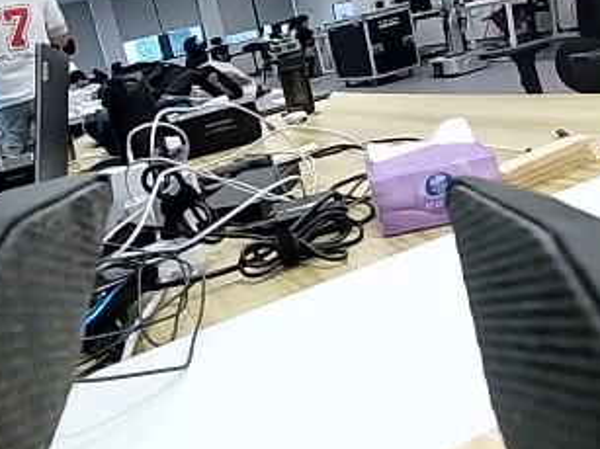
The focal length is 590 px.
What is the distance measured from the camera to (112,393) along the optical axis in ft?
1.446

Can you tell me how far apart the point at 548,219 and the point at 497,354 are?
0.023 metres

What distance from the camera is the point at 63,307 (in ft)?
0.271

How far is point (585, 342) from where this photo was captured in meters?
0.062

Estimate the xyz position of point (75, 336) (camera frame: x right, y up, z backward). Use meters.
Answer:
(-0.033, -0.016, -0.088)

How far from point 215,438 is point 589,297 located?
1.091ft

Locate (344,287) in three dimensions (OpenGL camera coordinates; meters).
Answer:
(0.039, -0.054, -0.520)

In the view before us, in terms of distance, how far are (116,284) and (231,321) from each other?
0.393ft

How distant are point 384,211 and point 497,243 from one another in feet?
1.696

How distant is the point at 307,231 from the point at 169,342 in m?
0.191

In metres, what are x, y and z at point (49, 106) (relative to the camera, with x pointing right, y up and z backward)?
(-0.272, 0.129, -0.625)

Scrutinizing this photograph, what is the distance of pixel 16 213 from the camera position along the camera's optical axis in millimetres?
72

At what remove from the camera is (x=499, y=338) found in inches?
3.29

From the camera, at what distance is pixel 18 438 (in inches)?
2.82

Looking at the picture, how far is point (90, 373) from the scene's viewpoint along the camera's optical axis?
0.473 meters

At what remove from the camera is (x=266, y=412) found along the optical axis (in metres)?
0.375

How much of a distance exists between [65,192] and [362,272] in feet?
1.539

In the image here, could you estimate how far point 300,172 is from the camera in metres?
0.873
